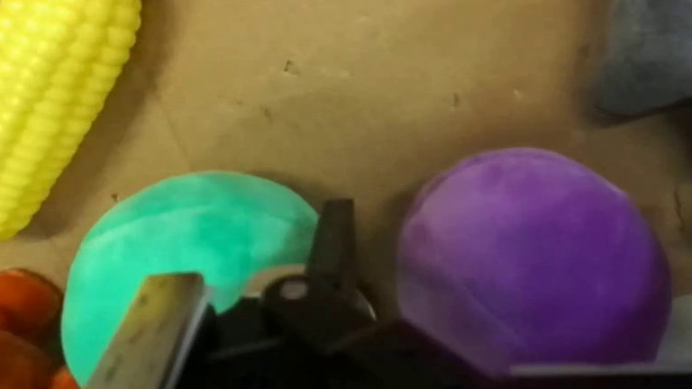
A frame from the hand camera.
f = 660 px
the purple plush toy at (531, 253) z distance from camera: 14.7 centimetres
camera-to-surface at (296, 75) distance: 19.0 centimetres
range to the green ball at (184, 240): 16.3 centimetres
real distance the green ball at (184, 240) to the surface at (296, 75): 5.8 centimetres
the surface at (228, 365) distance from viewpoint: 11.0 centimetres
